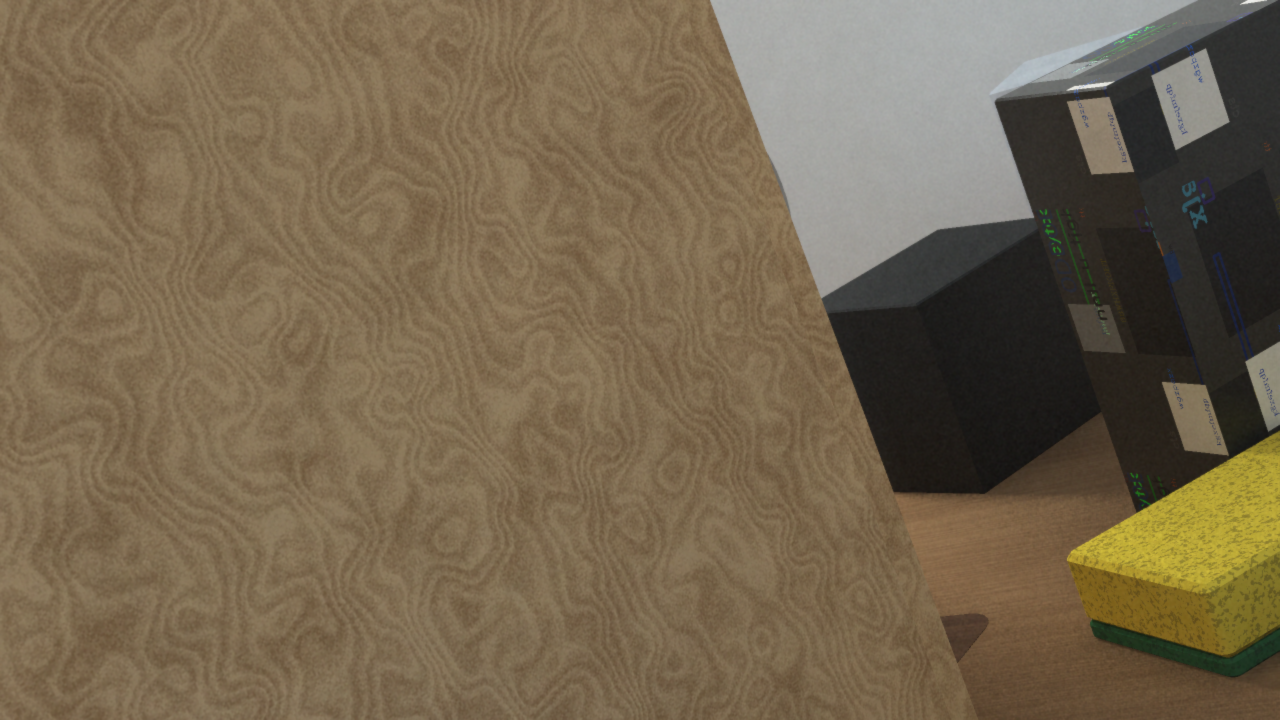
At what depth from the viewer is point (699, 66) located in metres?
0.527

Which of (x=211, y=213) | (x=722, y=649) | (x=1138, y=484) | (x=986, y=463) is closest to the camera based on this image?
(x=211, y=213)

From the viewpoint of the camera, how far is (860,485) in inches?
21.74

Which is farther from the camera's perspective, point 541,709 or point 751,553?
point 751,553

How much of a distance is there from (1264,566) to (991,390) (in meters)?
0.235

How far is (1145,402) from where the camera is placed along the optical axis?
730 millimetres

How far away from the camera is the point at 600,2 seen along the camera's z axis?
20.03 inches

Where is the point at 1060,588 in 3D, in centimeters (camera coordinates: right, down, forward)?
(14.2, 7.7, 72.8)

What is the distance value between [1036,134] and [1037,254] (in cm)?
15.2

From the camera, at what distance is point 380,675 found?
0.462 m

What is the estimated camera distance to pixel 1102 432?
2.817 feet

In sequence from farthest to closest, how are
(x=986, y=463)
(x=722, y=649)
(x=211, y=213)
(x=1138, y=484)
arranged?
(x=986, y=463), (x=1138, y=484), (x=722, y=649), (x=211, y=213)

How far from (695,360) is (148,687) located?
15.8 centimetres

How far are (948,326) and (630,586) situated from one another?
356 millimetres

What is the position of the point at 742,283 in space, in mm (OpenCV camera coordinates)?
(25, -19, 531)

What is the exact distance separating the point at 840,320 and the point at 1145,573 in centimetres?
24.7

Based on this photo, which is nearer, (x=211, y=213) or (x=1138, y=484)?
(x=211, y=213)

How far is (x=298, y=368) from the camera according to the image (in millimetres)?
453

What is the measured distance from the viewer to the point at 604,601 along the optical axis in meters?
0.500

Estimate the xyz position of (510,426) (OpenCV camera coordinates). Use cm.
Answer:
(-2.9, 1.5, 48.6)

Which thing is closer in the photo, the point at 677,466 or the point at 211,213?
the point at 211,213

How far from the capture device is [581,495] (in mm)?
497
